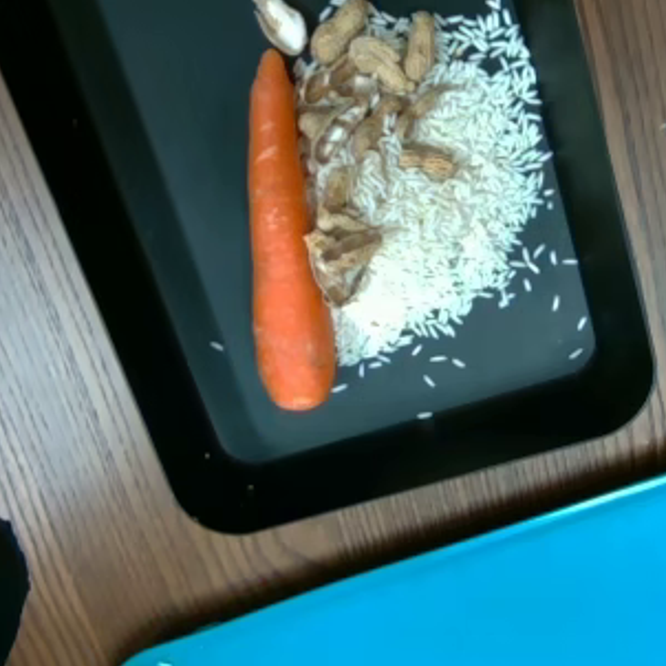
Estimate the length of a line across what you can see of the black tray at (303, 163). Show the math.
True span: about 19.2 cm
Edges: (67, 227), (589, 87)
Span in pixels = sqrt((589 - 67)^2 + (227 - 87)^2) = 540 px
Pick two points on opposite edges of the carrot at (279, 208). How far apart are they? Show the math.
True span: about 13.2 cm
Edges: (263, 57), (302, 410)
Span in pixels = sqrt((302 - 263)^2 + (410 - 57)^2) = 355 px
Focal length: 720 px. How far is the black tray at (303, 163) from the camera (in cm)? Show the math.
Distance = focal length * true span / span in pixels = 720 * 19.2 / 540 = 25.6 cm
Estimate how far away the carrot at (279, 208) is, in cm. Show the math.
Distance = focal length * true span / span in pixels = 720 * 13.2 / 355 = 26.8 cm
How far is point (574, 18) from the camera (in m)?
0.235
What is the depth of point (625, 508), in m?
0.317
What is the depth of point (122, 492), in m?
0.319
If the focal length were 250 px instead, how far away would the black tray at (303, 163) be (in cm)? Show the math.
Distance = focal length * true span / span in pixels = 250 * 19.2 / 540 = 8.9 cm
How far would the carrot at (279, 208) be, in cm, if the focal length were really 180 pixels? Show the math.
Distance = focal length * true span / span in pixels = 180 * 13.2 / 355 = 6.7 cm
